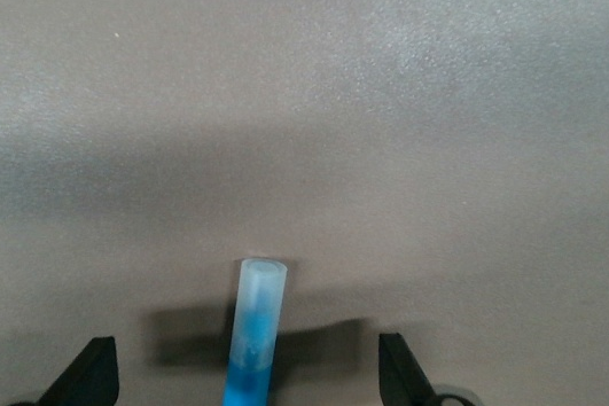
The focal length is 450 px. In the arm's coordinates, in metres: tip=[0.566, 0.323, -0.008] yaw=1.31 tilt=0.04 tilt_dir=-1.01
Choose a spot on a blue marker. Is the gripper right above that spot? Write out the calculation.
Blue marker: pixel (254, 362)
Spot straight below the gripper: (248, 342)
Offset right in the image ≈ 0.003 m
Offset up in the image ≈ 0.000 m
Image right, in the arm's axes = (cos(yaw), sin(yaw)) = (cos(1.31), sin(1.31)) = (0.258, 0.966)
Image up, in the arm's axes = (-sin(yaw), cos(yaw)) = (-0.966, 0.258)
Move = offset right × image right + offset up × image up = 0.003 × (0.258, 0.966) + 0.000 × (-0.966, 0.258) = (0.001, 0.003) m
Target = tip + move = (0.566, 0.323) + (0.001, 0.003) = (0.567, 0.326) m
Distance to move = √(0.001² + 0.003²) = 0.003 m
Lined up (within 0.02 m)? 0.003 < 0.02, so yes
